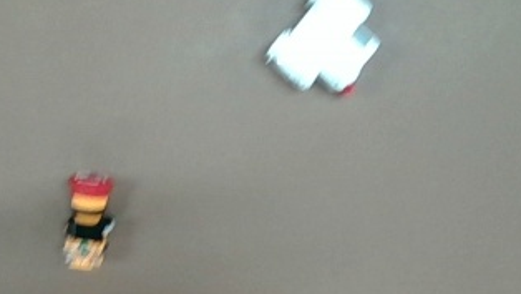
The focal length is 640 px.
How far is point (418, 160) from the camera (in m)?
0.553
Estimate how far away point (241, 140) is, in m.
0.553
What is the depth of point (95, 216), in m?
0.544
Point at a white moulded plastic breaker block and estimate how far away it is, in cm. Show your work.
Pixel: (327, 47)
Endpoints: (302, 19), (362, 66)
Size in pixels = sqrt((362 - 302)**2 + (66 - 19)**2) = 76 px
True size ~ 6.0 cm
Depth = focal length * true size / size in pixels = 640 * 6.0 / 76 = 50.5 cm
